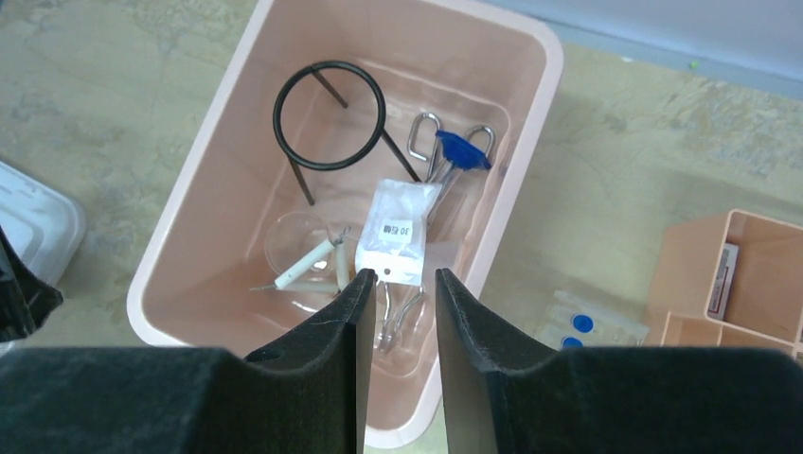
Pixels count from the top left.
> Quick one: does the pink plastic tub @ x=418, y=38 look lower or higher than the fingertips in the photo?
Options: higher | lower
higher
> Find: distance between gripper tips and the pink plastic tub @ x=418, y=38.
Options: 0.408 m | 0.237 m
0.237 m
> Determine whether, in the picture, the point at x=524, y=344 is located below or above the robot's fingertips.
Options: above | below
below
